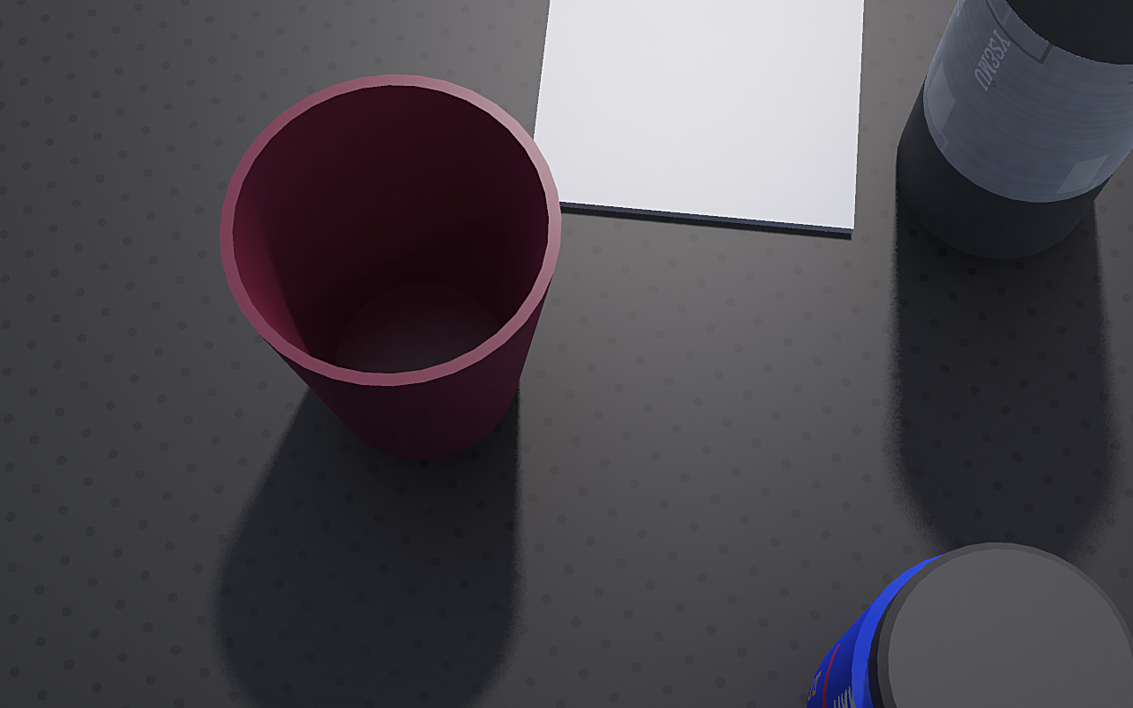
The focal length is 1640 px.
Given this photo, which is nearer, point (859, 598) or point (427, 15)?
point (859, 598)

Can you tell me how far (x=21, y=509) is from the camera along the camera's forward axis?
46.6 centimetres

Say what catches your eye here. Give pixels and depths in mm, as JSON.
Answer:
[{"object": "cup", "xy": [396, 255], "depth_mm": 470}]

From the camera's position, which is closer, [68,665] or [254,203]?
[254,203]

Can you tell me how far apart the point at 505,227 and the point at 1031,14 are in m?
0.142

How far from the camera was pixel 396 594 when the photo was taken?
0.458m

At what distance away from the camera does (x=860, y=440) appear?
474 mm

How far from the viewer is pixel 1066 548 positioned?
46.4 cm

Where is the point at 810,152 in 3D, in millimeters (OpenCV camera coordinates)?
(74, -61, 502)

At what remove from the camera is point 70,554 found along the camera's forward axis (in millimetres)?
461

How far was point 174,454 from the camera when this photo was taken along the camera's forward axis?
47.1cm

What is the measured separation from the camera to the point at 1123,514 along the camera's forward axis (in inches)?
18.39

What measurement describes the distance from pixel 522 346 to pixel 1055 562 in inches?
5.32

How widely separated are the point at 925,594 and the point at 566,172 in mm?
193

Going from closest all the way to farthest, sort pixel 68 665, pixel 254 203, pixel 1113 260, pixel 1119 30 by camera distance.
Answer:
1. pixel 1119 30
2. pixel 254 203
3. pixel 68 665
4. pixel 1113 260

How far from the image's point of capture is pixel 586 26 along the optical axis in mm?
516

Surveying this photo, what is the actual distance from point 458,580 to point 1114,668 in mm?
182

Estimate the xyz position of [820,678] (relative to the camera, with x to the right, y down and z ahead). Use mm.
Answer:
(66, 84, 425)
